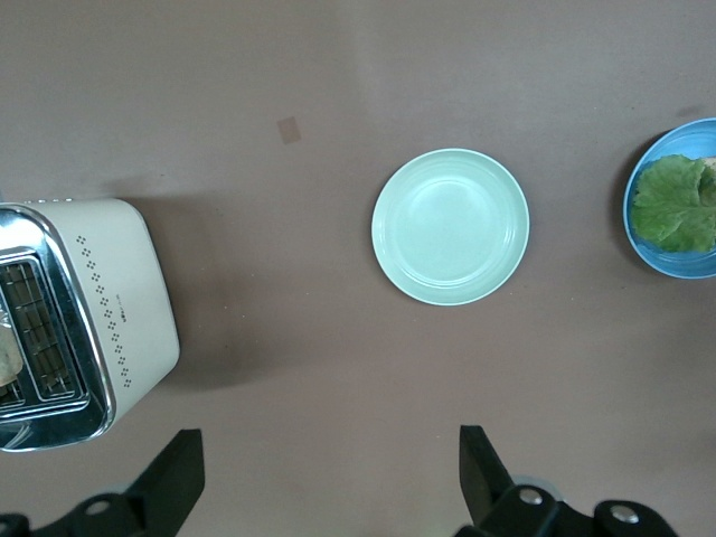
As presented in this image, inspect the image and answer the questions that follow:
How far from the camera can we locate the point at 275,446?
2.095 feet

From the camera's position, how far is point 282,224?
0.572 meters

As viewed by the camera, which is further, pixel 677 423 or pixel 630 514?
pixel 677 423

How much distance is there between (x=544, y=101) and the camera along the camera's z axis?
53.7 cm

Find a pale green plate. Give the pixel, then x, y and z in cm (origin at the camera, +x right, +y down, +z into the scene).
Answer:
[450,225], at (11.5, -6.2, 56.2)

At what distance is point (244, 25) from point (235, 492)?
2.139 feet

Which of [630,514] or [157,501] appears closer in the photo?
[630,514]

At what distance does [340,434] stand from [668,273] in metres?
0.493

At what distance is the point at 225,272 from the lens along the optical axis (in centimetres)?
58.6

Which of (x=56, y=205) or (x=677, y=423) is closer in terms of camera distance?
(x=56, y=205)

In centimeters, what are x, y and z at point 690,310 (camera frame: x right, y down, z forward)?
(45.1, 5.1, 58.8)

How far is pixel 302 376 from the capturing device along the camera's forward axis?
2.017ft

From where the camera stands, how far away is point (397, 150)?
55.1cm

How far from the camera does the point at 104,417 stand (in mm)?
438

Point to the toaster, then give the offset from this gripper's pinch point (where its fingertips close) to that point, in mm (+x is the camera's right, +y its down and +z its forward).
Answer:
(113, 313), offset (-251, -20, 289)

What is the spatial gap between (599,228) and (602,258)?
0.135 ft

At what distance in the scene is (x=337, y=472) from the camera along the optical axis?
646 millimetres

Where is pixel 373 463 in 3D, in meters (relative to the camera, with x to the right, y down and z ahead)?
(0.017, 0.283, 0.642)

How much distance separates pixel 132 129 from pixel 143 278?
0.637ft
